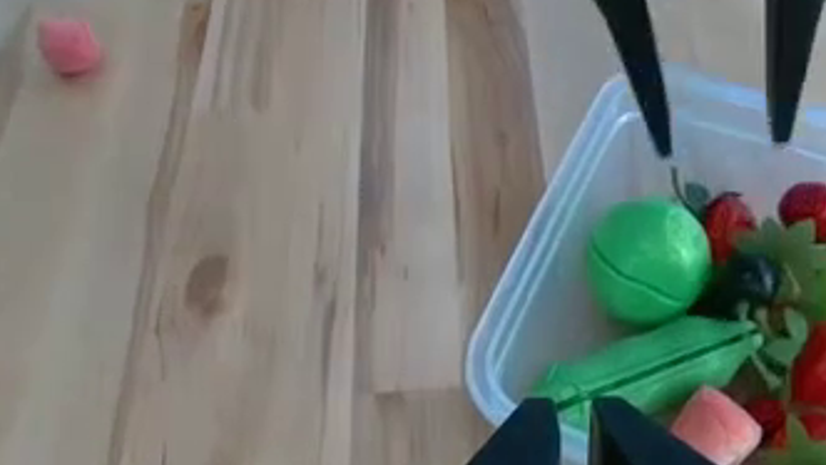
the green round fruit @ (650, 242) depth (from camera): 34.5cm.
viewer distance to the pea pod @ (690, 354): 32.4cm.
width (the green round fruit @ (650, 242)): 5.2cm.
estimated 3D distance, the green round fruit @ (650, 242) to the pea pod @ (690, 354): 5.2cm.
